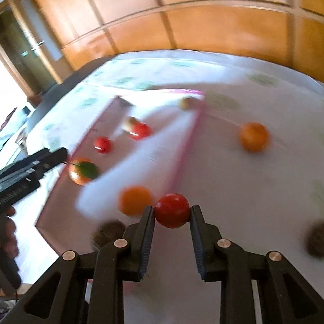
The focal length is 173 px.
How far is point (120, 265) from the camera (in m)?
0.067
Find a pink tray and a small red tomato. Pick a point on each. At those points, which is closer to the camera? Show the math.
Pink tray: at (162, 150), depth ≈ 24.1 cm
Small red tomato: at (171, 214), depth ≈ 11.5 cm
Compare the depths: 11.5 < 24.1
Closer to the camera: small red tomato
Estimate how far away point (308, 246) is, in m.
0.127
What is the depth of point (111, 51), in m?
0.702
